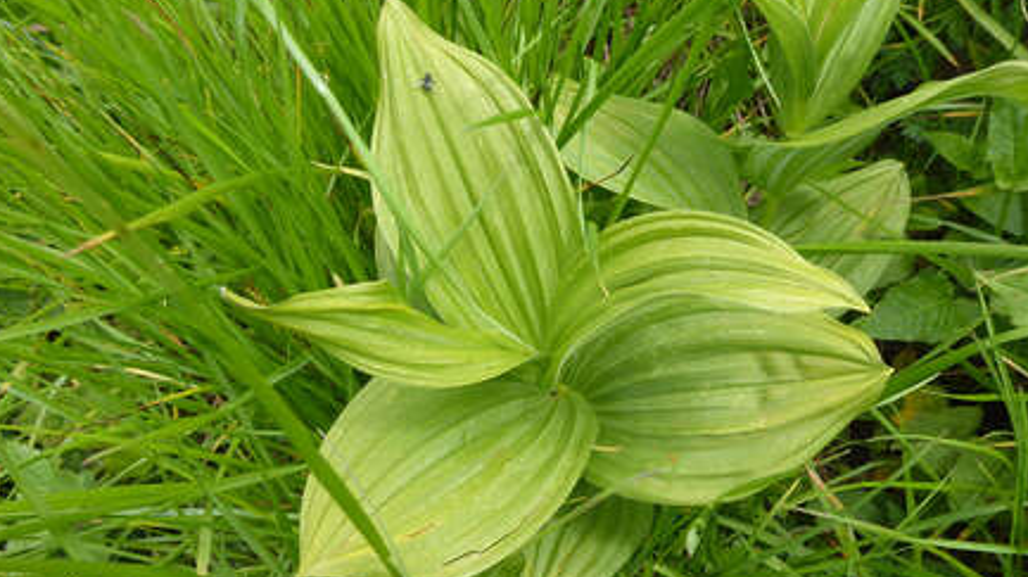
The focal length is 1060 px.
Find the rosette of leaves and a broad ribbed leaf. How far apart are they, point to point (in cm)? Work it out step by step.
Rosette of leaves: at (547, 340), depth ≈ 47.3 cm
Broad ribbed leaf: at (468, 184), depth ≈ 46.7 cm
Offset in the image plane ≈ 7.7 cm
Depth offset = 47.3 - 46.7 = 0.6 cm
Straight-line distance = √(offset in the image plane² + depth offset²) = √(7.7² + 0.6²) = 7.7 cm
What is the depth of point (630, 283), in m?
0.43
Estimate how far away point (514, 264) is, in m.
0.47
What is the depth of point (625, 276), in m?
0.43
